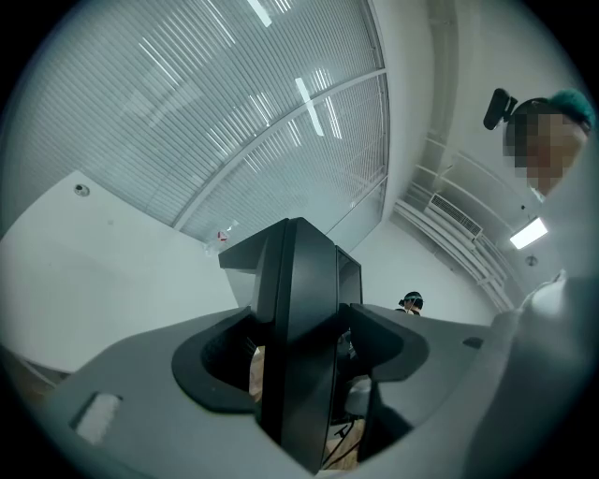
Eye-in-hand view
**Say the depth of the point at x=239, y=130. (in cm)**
About 50.0 cm

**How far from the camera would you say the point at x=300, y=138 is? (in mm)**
About 686 mm

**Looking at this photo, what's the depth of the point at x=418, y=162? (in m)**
About 1.784 m

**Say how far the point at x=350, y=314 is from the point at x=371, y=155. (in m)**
About 1.440 m

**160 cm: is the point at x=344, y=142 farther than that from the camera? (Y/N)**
N

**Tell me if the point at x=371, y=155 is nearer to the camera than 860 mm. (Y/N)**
N

